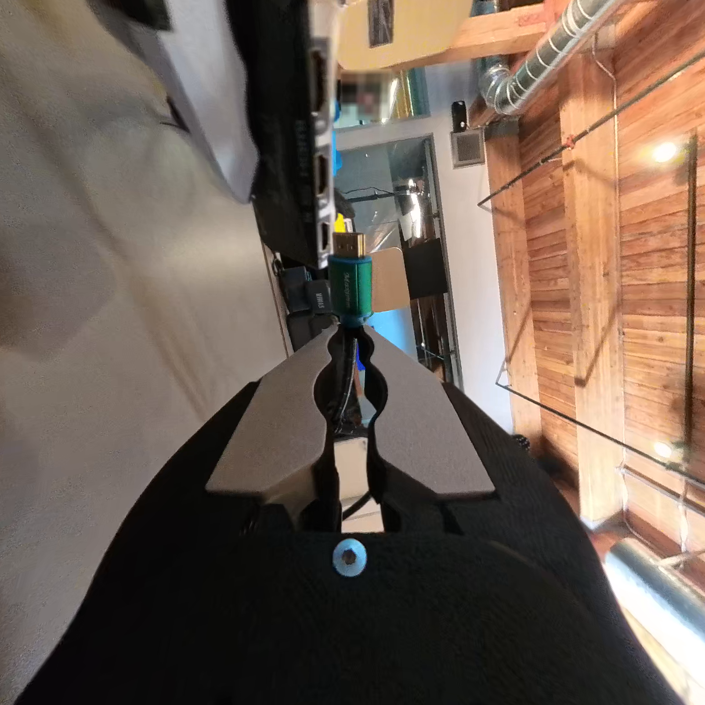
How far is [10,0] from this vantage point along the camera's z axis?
0.315ft

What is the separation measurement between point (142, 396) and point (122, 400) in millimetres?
11

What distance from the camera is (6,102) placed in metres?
0.088

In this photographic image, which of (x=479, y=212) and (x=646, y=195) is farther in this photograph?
(x=479, y=212)

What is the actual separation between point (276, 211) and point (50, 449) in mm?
115

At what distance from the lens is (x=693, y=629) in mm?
1814

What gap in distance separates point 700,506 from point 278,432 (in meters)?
3.924

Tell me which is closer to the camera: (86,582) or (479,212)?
(86,582)

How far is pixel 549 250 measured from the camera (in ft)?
11.444

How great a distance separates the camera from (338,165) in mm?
2898

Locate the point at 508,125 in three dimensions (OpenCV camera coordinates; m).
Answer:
(1.876, -2.740, 3.569)

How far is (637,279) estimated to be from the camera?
101.04 inches

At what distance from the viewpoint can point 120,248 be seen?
0.411 feet

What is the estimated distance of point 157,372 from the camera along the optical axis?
134 mm

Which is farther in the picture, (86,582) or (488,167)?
(488,167)

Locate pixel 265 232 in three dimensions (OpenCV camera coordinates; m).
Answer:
(-0.045, -0.062, 0.154)

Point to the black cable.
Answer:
[345, 381]

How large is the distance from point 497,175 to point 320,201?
455.2 cm

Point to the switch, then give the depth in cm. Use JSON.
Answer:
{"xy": [301, 172], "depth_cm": 11.0}

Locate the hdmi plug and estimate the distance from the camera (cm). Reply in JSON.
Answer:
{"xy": [350, 284], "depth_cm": 12.8}
